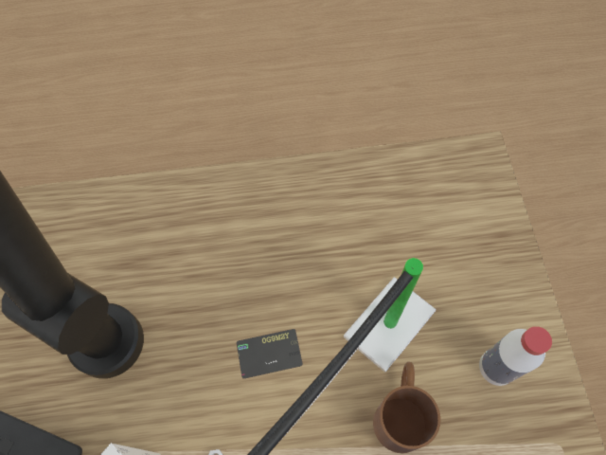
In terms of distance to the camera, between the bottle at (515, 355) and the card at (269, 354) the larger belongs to the card.
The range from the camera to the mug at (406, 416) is 28.7 inches.
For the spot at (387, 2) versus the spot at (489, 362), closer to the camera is the spot at (489, 362).
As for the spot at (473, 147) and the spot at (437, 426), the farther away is the spot at (473, 147).
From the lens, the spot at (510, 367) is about 26.0 inches away.
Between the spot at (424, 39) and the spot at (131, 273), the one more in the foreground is the spot at (131, 273).
